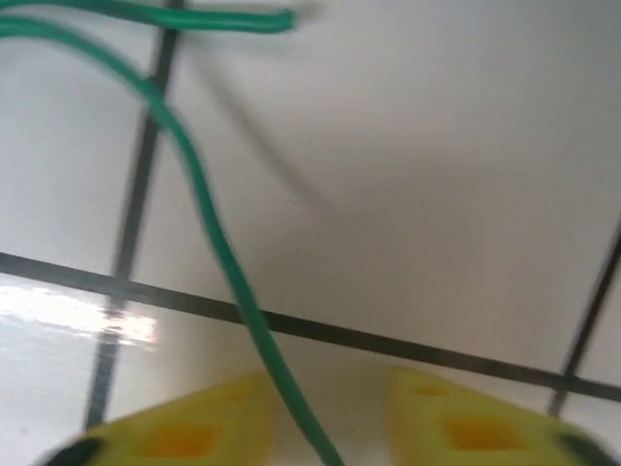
* **3D dist the point at (x=261, y=427) to the point at (x=224, y=213):** 4.0 cm
* **the point at (x=261, y=427) depth:** 7.8 cm
* **distance camera to the point at (x=224, y=213):** 8.6 cm
* **the point at (x=380, y=110) depth:** 8.4 cm
* **3D distance between the point at (x=380, y=110) and the point at (x=88, y=331):** 7.2 cm
* **distance camera to the point at (x=88, y=331):** 8.9 cm
